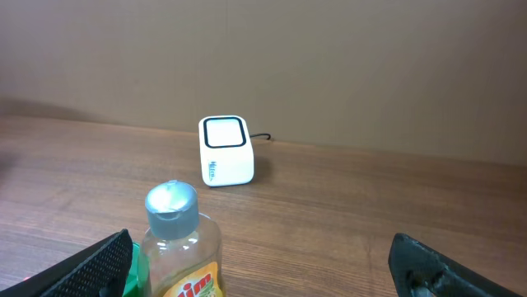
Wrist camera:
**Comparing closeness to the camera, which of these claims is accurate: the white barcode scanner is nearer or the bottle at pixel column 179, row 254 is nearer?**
The bottle is nearer.

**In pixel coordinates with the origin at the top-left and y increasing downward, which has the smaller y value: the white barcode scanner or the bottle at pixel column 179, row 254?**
The white barcode scanner.

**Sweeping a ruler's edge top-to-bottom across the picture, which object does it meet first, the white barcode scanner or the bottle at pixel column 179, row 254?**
The white barcode scanner.

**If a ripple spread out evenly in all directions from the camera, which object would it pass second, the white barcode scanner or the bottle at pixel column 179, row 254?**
The white barcode scanner.

